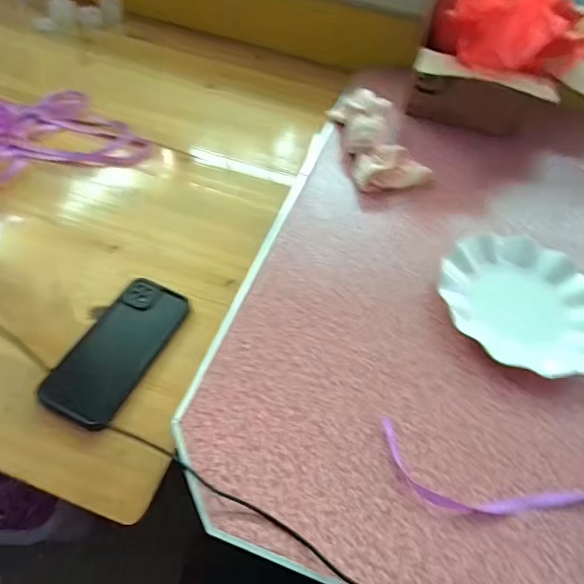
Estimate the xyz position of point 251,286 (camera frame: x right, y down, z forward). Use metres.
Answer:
(-0.046, -0.006, 0.477)

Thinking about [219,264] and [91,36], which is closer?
[219,264]

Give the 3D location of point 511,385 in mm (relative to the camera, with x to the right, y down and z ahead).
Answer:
(221, 95, 427)

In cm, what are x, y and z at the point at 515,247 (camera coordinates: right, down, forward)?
(27.4, -5.5, 51.7)

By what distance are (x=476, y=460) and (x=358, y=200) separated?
0.35m

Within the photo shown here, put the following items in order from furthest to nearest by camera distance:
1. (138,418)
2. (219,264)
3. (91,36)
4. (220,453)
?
(91,36), (219,264), (138,418), (220,453)

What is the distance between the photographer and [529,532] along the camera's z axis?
350mm

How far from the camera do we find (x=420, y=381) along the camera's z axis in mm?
423

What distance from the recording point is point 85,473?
1.232ft

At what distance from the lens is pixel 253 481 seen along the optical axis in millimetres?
359

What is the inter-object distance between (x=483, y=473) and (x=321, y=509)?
14.9 centimetres

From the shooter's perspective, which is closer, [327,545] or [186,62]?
[327,545]

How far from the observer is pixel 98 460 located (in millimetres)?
384

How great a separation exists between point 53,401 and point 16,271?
0.17 m

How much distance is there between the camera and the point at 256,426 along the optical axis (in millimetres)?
387

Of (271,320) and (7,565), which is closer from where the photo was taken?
(271,320)

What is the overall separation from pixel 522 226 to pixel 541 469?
327 mm

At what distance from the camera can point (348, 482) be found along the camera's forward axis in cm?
36.4

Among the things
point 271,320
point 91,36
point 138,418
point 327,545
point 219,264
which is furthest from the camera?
point 91,36

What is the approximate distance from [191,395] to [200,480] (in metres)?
0.08

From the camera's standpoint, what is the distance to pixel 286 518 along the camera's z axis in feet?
1.13

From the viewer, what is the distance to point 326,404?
405mm

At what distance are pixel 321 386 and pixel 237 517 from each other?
5.41 inches
